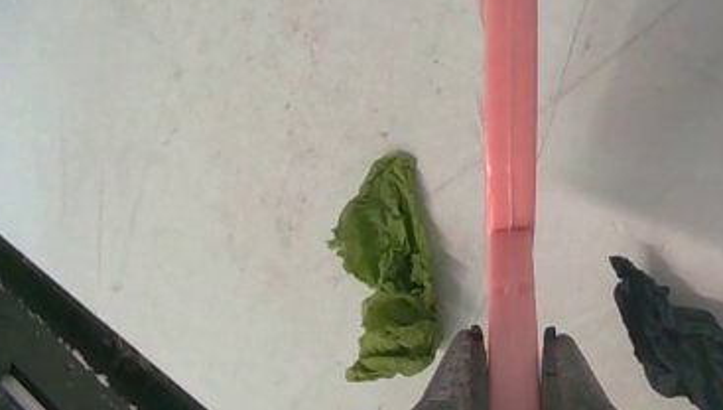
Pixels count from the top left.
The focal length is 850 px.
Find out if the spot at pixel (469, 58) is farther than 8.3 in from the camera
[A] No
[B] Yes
B

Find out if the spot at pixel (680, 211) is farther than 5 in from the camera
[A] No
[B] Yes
B

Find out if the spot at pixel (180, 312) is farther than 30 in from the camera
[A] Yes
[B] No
B

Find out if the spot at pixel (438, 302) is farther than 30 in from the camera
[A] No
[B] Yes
A

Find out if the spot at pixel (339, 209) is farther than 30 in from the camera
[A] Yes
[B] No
B

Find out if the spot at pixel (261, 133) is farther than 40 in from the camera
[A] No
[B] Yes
A

